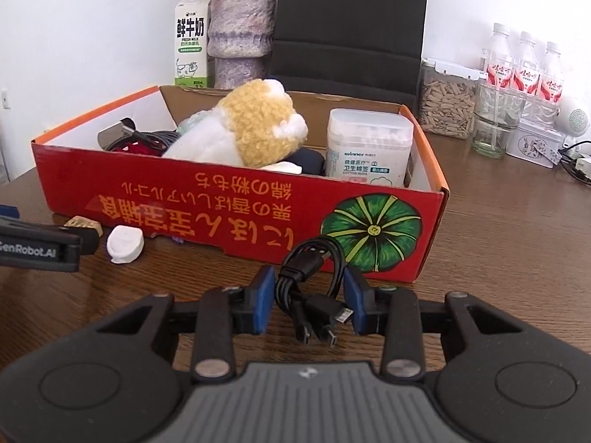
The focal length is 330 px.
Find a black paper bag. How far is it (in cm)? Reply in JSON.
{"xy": [353, 12], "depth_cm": 46.7}
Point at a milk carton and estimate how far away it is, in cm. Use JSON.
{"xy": [191, 47], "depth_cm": 57.0}
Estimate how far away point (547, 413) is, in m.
0.035
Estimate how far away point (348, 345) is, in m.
0.161
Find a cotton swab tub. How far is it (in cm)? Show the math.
Position in the image: (368, 143)
Edges: (327, 143), (410, 151)
Size in pixels = sqrt((410 - 327)^2 + (151 - 143)^2) = 83 px
True size ≈ 6.4 cm
Depth = focal length * true size / size in pixels = 330 * 6.4 / 83 = 25.4 cm
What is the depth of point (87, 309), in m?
0.157
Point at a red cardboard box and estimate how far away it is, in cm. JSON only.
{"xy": [239, 204], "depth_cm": 19.1}
